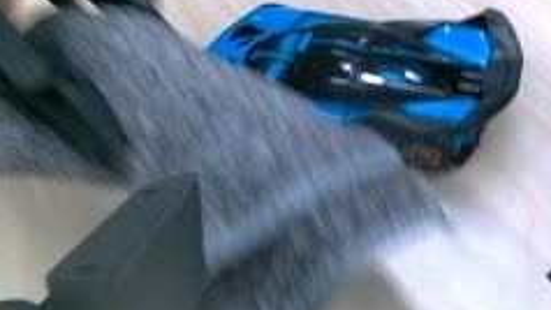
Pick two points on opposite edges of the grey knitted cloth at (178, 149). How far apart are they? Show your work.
True span ≈ 12.2 cm
Edges: (46, 20), (328, 295)
Span in pixels = √((328 − 46)² + (295 − 20)²) = 394 px
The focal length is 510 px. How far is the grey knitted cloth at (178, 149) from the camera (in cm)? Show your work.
Distance from the camera = focal length × true span ÷ span in pixels = 510 × 12.2 ÷ 394 = 15.8 cm
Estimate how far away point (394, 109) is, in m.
0.202
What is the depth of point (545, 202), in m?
0.201
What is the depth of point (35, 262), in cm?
21.9
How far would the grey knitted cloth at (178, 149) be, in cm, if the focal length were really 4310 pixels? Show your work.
Distance from the camera = focal length × true span ÷ span in pixels = 4310 × 12.2 ÷ 394 = 133.5 cm
